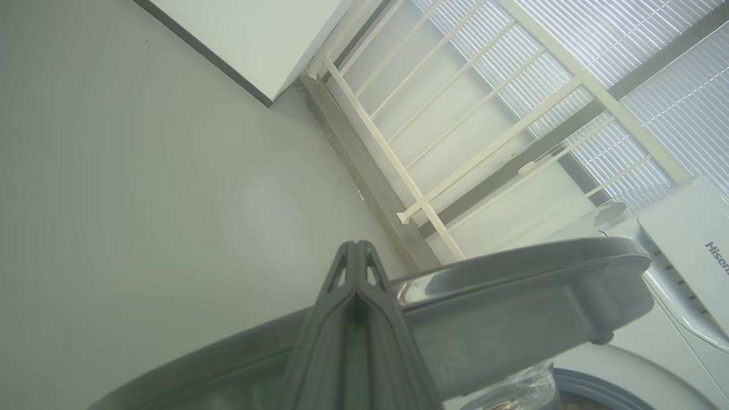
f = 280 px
Give me the depth of pixel column 641, row 342. Measure in cm. Roughly is fine. Number only.
Answer: 34
How far does pixel column 675, row 377 lie from the point of view of this shot? Measure in cm. Roughly is fine. Number only.
Answer: 33
Pixel column 578, row 388 is how far from the camera? Measure in cm. Roughly is fine. Number only.
Answer: 39
i need the depth for pixel column 389, row 113
Measure in cm. Roughly is fine. Number only.
Answer: 138
What's the 3D distance pixel column 641, row 342 to pixel column 675, row 377? Measure in cm. Roughly is fine. Number only.
Answer: 6
At what distance from the camera does pixel column 582, row 357 appear? Measure in cm. Roughly is fine. Number only.
Answer: 39
Work out how far pixel column 670, row 343 is from the camera's viewpoint. Measure in cm. Roughly is fine. Number only.
Answer: 33
